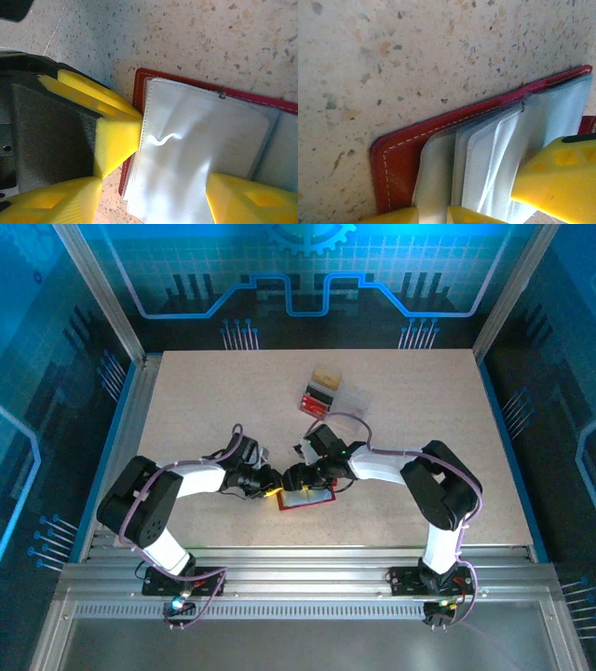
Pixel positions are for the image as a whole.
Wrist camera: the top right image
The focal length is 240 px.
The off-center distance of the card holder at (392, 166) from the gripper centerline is 1.2 cm left.
